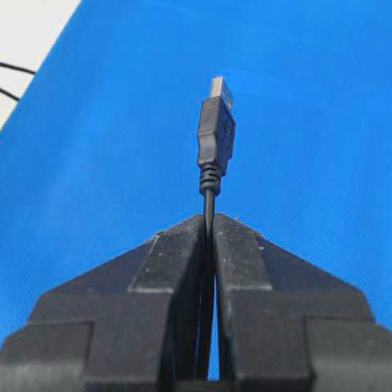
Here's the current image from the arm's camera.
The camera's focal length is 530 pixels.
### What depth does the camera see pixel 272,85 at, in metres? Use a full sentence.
Relative to the camera, pixel 272,85 sits at a depth of 0.321 m.

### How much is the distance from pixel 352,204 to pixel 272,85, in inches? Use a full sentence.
The distance separating pixel 352,204 and pixel 272,85 is roughly 3.6 in.

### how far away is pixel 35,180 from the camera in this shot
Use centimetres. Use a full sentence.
Looking through the camera, pixel 35,180 is about 29.5 cm away.

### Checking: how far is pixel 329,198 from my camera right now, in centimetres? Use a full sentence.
The depth of pixel 329,198 is 28.0 cm.

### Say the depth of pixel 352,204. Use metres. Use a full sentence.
The camera is separated from pixel 352,204 by 0.278 m.

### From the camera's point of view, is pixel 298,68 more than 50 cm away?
no

